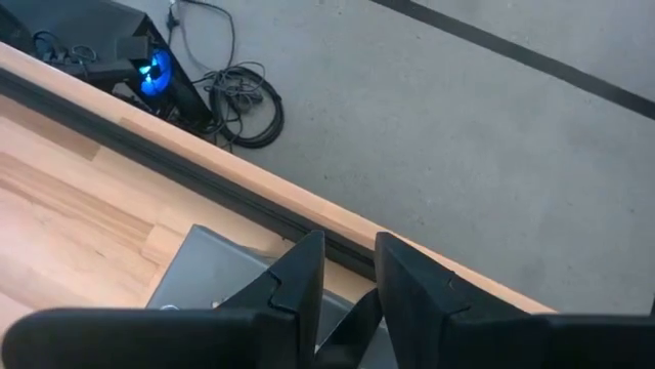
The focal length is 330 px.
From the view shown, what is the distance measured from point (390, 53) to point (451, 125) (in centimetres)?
35.5

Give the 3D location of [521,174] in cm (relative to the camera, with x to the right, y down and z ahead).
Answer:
(68.4, -4.0, 114.6)

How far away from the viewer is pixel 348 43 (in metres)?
1.253

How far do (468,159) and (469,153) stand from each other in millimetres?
24

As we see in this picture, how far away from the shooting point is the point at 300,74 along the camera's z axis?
3.998 feet

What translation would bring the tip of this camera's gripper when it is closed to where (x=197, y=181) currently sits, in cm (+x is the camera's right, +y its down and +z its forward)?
(-11.2, -2.2, 15.4)

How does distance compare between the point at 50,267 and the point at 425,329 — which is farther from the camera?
the point at 50,267

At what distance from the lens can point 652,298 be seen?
1.058 metres

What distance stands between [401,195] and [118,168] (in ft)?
3.134

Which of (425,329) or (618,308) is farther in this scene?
(618,308)

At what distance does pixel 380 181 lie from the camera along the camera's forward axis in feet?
3.724

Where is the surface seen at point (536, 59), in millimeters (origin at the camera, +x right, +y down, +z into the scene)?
(806, -480, 1250)

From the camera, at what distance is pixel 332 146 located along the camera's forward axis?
116.1 cm

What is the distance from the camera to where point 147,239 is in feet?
0.861

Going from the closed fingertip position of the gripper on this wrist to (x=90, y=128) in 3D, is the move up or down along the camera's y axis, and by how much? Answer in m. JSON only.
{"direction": "up", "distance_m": 0.066}

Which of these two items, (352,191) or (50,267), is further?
(352,191)

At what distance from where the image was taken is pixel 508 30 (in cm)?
127.8

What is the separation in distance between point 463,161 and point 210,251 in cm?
117.2

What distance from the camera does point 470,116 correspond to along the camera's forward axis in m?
1.192

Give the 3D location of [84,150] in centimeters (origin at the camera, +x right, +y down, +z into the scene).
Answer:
(-20.4, -3.1, 27.9)

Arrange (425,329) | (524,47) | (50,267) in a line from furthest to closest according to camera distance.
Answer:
(524,47), (50,267), (425,329)

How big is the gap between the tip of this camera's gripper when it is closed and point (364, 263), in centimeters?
14.3

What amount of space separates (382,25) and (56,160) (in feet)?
4.089

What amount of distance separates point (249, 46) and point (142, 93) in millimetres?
561

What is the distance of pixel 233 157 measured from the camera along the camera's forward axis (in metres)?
0.278

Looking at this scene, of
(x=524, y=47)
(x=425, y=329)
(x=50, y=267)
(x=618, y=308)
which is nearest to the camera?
(x=425, y=329)

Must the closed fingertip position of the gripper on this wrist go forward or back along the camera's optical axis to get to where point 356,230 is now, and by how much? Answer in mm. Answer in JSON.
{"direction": "forward", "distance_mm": 146}
